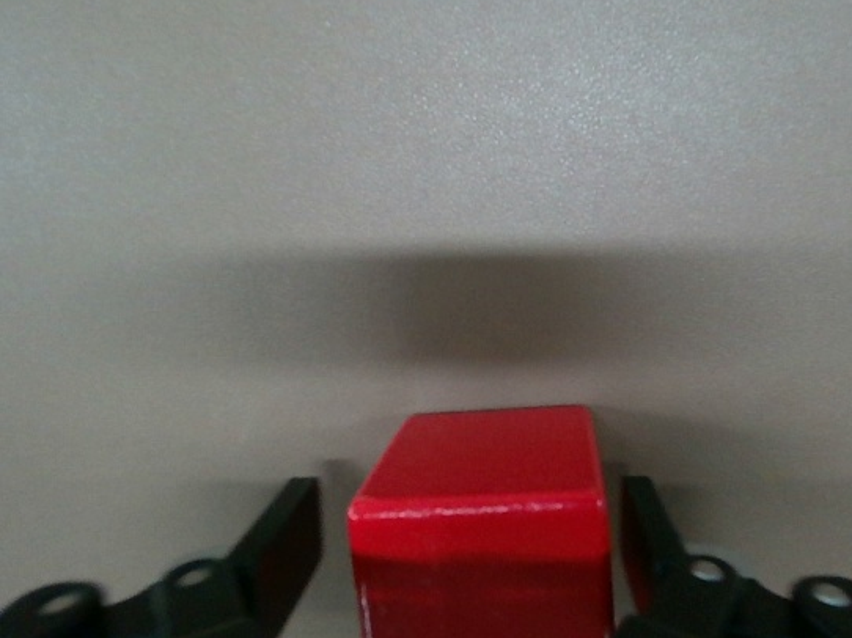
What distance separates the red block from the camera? 10.8 centimetres
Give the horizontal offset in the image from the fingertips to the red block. right by 0.5 centimetres
